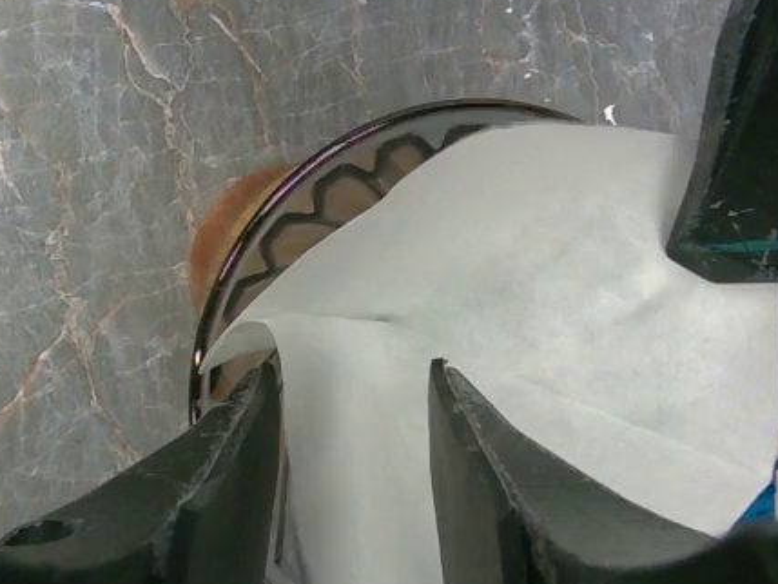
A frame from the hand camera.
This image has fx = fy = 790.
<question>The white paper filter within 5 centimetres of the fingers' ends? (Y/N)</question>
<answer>Y</answer>
